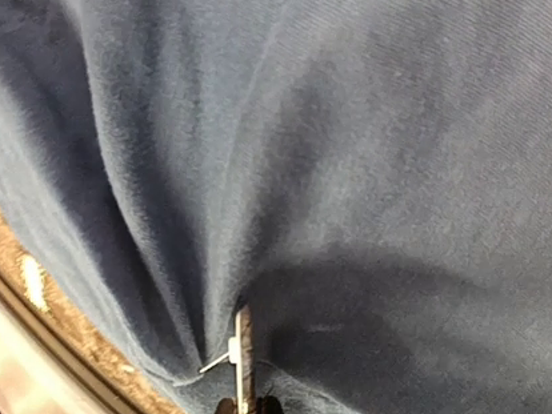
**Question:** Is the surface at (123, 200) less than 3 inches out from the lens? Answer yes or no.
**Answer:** No

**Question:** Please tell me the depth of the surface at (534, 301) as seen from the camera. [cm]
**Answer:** 8.3 centimetres

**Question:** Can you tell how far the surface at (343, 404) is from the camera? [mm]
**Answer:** 120 millimetres

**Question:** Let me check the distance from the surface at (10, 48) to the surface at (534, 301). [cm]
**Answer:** 17.0 centimetres

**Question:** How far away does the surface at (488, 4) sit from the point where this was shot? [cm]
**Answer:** 6.6 centimetres

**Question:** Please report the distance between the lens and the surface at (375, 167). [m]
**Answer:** 0.090 metres

